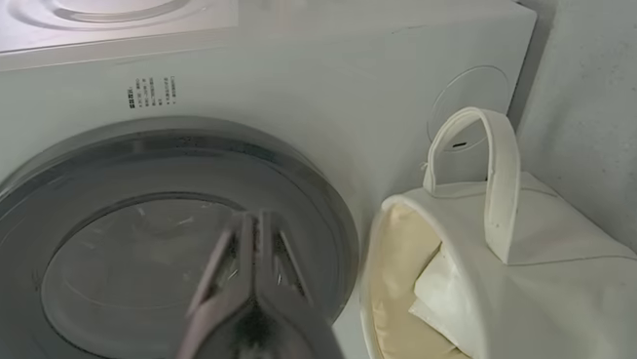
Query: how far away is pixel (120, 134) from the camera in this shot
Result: 45.0 cm
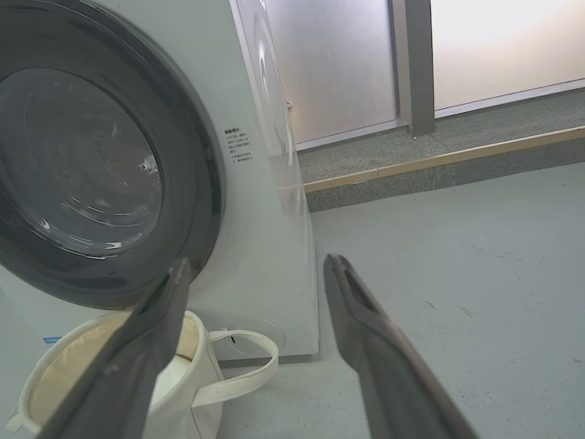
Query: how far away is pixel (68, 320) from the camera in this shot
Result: 65.9 cm
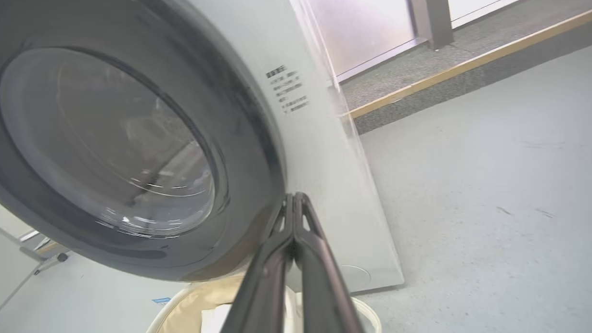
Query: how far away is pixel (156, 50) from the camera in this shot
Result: 20.3 cm
